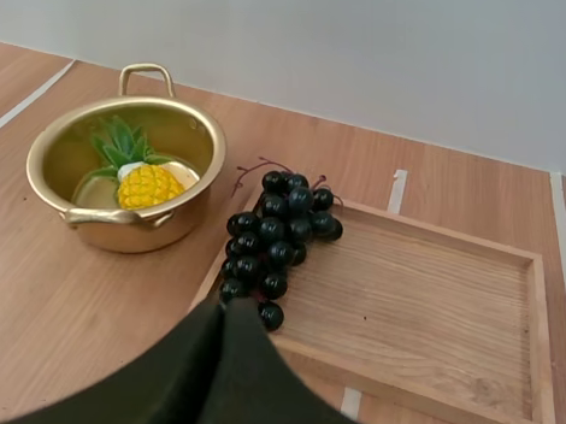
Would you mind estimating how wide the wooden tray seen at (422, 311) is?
20.1 centimeters.
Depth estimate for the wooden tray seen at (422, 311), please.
37.5 centimeters.
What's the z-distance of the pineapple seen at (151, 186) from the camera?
39.3 centimeters.
